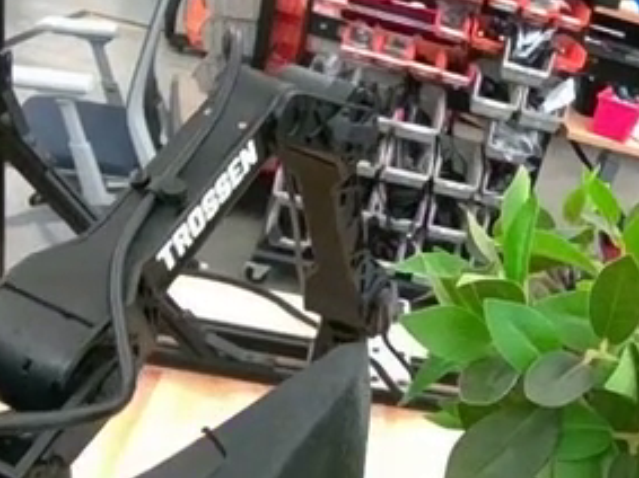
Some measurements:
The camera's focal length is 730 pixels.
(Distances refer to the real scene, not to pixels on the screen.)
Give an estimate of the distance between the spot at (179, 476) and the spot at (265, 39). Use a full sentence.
The direct distance between the spot at (179, 476) and the spot at (265, 39) works out to 265.9 cm.

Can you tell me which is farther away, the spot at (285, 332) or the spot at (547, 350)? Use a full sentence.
Comparing how far the spot at (285, 332) and the spot at (547, 350) are from the camera, the farther is the spot at (285, 332).

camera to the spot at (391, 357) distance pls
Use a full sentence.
The estimated depth of the spot at (391, 357) from the camera is 83.6 cm.

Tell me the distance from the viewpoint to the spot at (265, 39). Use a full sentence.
From the lens, the spot at (265, 39) is about 262.3 cm away.

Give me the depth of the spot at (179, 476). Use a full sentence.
Along the camera's viewing axis, the spot at (179, 476) is 6.8 cm out.

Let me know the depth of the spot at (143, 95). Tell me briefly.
The spot at (143, 95) sits 224.9 cm from the camera.

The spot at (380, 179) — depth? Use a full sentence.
From where the picture was taken, the spot at (380, 179) is about 237.2 cm away.

